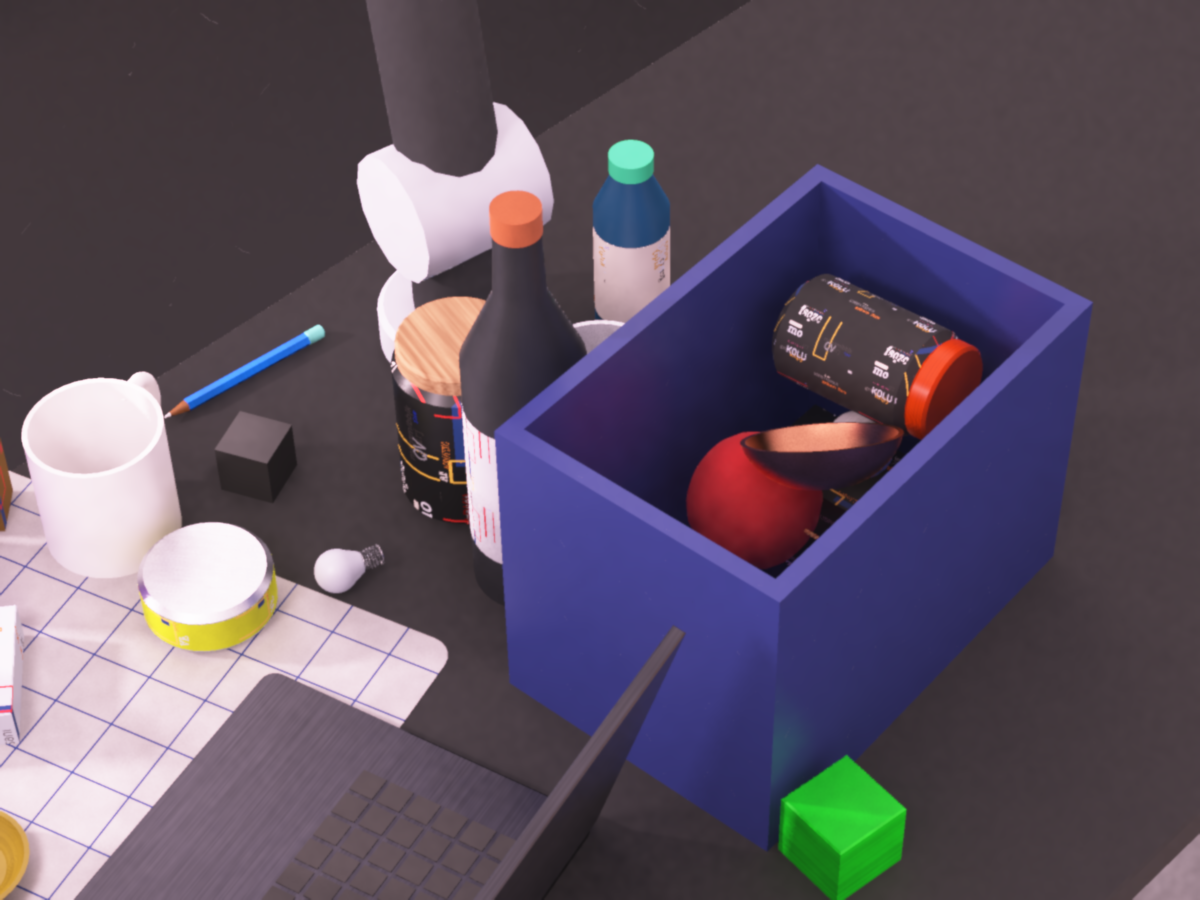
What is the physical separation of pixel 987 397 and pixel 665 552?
210 millimetres

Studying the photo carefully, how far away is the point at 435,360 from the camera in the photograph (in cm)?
166.4

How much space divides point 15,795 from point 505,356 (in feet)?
1.295

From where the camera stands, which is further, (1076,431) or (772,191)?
(772,191)

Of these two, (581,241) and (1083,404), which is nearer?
(1083,404)

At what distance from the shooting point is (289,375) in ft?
6.062

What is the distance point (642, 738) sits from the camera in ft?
5.192

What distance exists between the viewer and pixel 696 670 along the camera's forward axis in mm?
1498

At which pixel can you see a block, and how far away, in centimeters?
[256,457], 174.0 centimeters

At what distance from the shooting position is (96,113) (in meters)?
2.077

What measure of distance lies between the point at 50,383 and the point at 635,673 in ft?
2.703

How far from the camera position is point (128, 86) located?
208.7cm

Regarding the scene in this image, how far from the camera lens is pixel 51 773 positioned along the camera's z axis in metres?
1.609

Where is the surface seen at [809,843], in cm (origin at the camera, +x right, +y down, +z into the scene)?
(11.9, 22.3, 152.4)

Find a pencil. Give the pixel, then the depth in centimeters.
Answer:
(248,370), 184.0 centimeters

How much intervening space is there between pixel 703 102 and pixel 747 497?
1.800ft

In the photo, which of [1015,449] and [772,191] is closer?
[1015,449]

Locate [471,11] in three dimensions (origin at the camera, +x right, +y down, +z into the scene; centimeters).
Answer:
(-8.1, -27.5, 168.4)

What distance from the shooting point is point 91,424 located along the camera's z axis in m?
1.736
